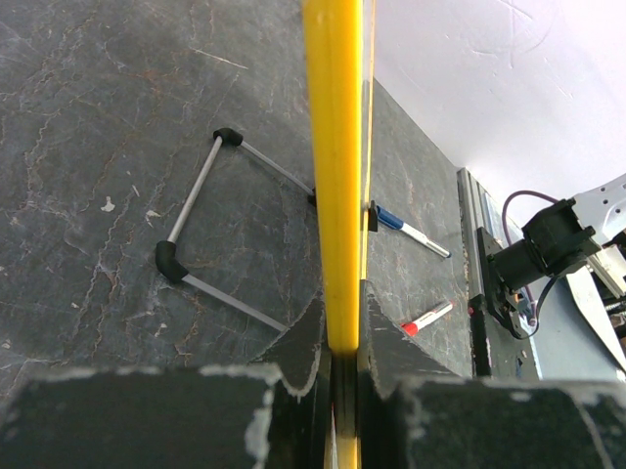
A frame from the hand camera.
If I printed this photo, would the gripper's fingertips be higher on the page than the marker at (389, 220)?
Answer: No
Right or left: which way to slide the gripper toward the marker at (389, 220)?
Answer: Right
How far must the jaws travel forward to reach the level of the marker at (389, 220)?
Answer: 235 mm
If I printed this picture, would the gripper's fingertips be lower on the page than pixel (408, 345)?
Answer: No
